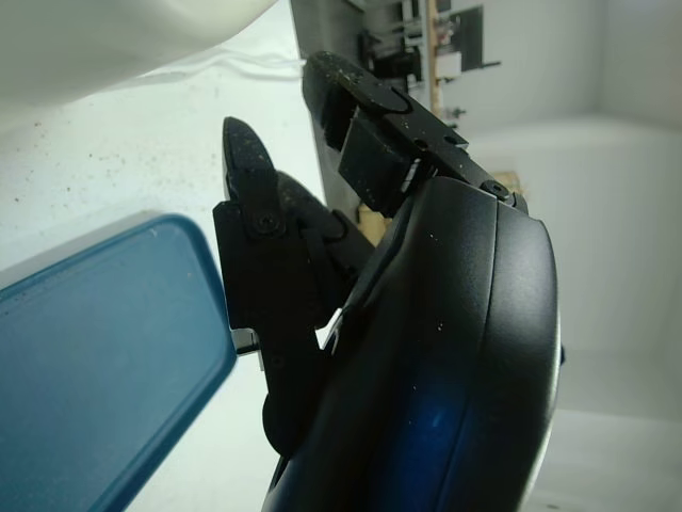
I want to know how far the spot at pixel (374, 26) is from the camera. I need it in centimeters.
roughly 322.9 cm

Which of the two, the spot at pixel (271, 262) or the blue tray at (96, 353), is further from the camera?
the blue tray at (96, 353)

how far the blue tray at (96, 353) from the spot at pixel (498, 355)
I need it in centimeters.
roughly 24.3 cm

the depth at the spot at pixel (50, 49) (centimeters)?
roughly 8.0 cm

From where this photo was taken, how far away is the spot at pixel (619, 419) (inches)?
roughly 117.3 in

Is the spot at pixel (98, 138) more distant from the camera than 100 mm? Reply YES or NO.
YES

